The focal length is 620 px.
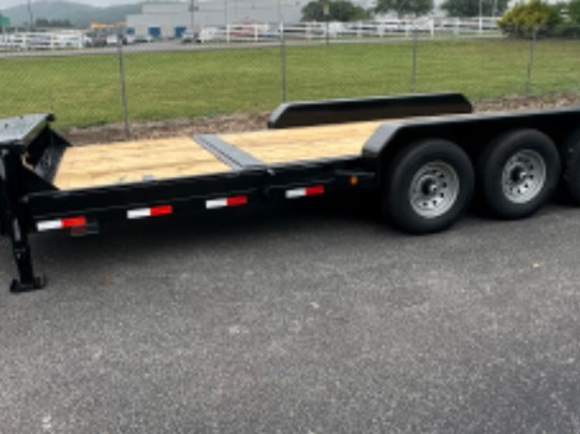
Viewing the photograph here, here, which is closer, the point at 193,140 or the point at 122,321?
the point at 122,321

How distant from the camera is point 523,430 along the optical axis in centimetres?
282

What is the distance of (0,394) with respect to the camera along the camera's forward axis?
3.07 meters

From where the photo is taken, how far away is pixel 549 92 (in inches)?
519

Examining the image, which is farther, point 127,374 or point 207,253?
point 207,253

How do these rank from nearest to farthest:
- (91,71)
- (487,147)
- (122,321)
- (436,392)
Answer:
(436,392) < (122,321) < (487,147) < (91,71)

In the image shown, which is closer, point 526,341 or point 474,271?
point 526,341

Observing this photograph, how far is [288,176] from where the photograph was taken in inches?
190

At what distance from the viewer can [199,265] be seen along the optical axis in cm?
468

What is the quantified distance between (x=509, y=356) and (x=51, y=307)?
280 centimetres

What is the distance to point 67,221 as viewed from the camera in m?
4.21

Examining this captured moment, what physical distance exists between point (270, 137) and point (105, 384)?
3.49 m

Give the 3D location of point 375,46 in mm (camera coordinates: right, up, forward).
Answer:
(3740, 7633, 27655)

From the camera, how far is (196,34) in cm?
5219

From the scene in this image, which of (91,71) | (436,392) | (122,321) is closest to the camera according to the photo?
(436,392)

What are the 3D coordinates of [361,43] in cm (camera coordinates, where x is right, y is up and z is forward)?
(311, 774, 2757)

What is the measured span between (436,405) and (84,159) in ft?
12.2

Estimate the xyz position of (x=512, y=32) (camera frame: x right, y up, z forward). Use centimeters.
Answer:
(1108, 930, 3146)

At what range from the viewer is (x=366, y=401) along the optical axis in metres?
3.01

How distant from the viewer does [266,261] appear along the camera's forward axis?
4.76m

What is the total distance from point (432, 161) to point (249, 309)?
7.03 ft

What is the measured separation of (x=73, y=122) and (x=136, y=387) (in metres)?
7.86

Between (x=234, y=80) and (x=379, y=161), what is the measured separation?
39.4ft
